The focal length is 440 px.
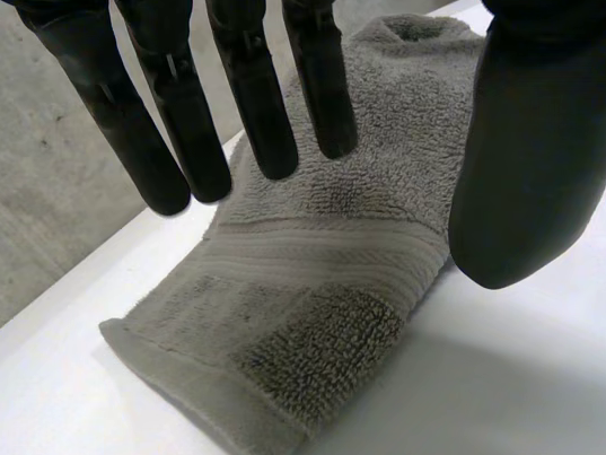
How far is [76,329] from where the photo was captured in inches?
16.65

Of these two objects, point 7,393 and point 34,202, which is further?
point 34,202

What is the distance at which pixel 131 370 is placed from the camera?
0.306 m

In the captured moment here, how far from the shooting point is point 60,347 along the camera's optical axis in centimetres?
40.6

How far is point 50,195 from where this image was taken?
597mm

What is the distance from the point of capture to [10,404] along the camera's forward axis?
0.362 meters

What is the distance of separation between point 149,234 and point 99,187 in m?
0.146

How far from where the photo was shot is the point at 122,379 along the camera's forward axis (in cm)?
30.6

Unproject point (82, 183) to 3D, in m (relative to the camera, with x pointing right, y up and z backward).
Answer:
(-0.309, 0.062, -0.622)

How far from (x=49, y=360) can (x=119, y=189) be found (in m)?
0.315

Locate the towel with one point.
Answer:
(313, 285)

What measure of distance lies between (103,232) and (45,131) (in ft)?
0.505

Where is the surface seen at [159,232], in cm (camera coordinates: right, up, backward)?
(-17.4, -0.6, -53.9)

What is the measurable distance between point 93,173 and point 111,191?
0.035 m

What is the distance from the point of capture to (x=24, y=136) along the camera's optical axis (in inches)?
22.74

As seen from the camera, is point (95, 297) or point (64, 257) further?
point (64, 257)

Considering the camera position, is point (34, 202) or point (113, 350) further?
point (34, 202)

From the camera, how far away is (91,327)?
40.7 cm
